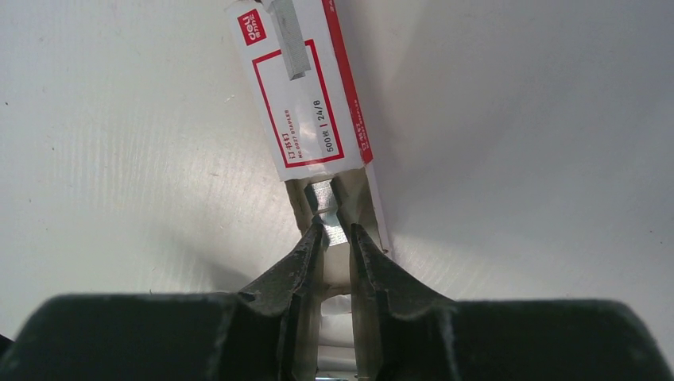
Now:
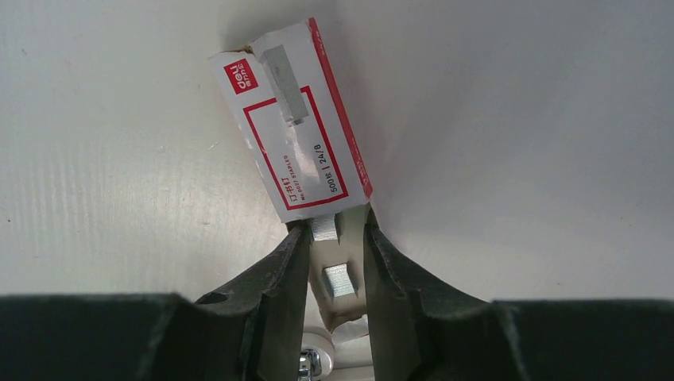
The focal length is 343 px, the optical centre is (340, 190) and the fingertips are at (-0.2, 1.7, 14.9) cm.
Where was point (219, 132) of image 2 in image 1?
[234, 86]
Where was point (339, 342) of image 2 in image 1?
[328, 314]
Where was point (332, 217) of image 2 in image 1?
[328, 179]
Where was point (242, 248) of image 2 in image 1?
[244, 204]
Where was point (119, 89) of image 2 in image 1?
[152, 35]
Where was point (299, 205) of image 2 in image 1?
[296, 163]
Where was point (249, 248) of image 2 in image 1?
[251, 205]
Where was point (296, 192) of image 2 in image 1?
[294, 149]
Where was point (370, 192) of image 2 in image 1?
[369, 159]
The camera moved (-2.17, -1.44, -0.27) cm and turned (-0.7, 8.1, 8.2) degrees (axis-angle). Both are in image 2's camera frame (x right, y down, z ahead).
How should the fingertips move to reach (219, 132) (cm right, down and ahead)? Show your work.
Match in image 1: (234, 86)
Lens distortion: small
With the camera's turn undone = (234, 86) rotated by (0.7, -8.1, -8.2) degrees = (162, 96)
Shift in x = 162 - 219 = -57 px
Pixels from centre = 162 - 340 = -178 px
Depth = (focal length × move right - pixels from centre × move ahead) / shift = (343 × (-2.17) - (-178) × (-0.27)) / (-57) = (-744.31 - 48.06) / (-57) = -792.37 / (-57) = 13.9 cm
Right of the camera = (x - centre x) × depth / focal length = (219 - 340) × 13.9 / 343 = -4.9 cm
Down from the camera = (y - centre y) × depth / focal length = (132 - 190) × 13.9 / 343 = -2.4 cm
Offset = (right, down, depth) - fingertips = (-4.9, -2.4, 13.9) - (-0.2, 1.7, 14.9) = (-4.7, -4.1, -1.0) cm
Between the fingers? no
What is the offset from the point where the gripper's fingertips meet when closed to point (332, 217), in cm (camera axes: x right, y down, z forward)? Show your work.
Match in image 1: (328, 179)
Lens distortion: small
With the camera's turn undone = (328, 179) rotated by (0.7, -8.1, -8.2) degrees = (277, 180)
Shift in x = 277 - 332 = -55 px
Pixels from centre = 277 - 340 = -63 px
Depth = (focal length × move right - pixels from centre × move ahead) / shift = (343 × (-2.17) - (-63) × (-0.27)) / (-55) = (-744.31 - 17.01) / (-55) = -761.32 / (-55) = 13.8 cm
Right of the camera = (x - centre x) × depth / focal length = (332 - 340) × 13.8 / 343 = -0.3 cm
Down from the camera = (y - centre y) × depth / focal length = (217 - 190) × 13.8 / 343 = 1.1 cm
Offset = (right, down, depth) - fingertips = (-0.3, 1.1, 13.8) - (-0.2, 1.7, 14.9) = (-0.1, -0.6, -1.1) cm
Between the fingers? maybe
